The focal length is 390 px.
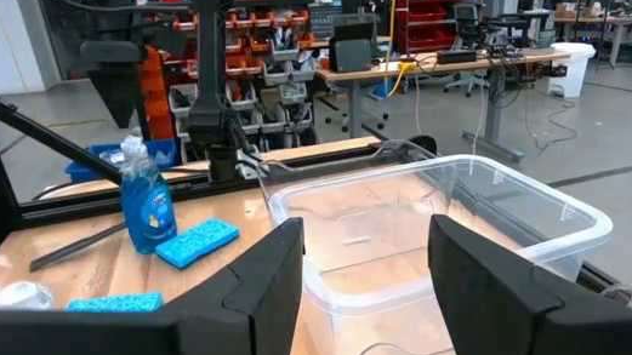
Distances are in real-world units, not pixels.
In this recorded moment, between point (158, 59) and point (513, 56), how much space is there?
2.346 metres

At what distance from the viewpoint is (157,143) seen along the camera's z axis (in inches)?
94.86

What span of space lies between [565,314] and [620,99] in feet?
17.379

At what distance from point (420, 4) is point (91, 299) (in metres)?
5.018

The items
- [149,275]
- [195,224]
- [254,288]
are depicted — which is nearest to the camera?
[254,288]

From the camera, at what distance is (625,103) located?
3.984 meters

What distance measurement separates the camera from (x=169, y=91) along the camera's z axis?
244.7cm

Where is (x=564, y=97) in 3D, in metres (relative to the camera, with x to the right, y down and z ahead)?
(2.779, -0.896, 4.243)

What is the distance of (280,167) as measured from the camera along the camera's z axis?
2.622ft

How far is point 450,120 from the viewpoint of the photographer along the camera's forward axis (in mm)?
3722

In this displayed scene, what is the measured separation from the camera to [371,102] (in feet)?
14.531

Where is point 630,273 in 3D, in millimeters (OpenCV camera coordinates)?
(1424, 434, 1735)

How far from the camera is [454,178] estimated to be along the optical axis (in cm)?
46.7

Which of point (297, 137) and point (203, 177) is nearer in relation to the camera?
point (203, 177)

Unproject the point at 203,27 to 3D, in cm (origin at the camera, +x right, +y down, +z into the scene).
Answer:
(-19.3, -25.8, 66.3)

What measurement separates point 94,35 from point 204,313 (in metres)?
0.494

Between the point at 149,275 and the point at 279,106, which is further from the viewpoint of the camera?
the point at 279,106

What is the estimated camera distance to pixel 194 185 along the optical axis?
0.735 m

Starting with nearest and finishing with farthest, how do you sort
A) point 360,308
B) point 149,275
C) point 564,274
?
point 360,308
point 564,274
point 149,275

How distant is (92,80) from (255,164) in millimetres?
390

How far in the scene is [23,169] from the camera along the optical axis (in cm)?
323.5

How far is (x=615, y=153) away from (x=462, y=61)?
1.465m

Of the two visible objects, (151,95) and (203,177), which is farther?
(151,95)
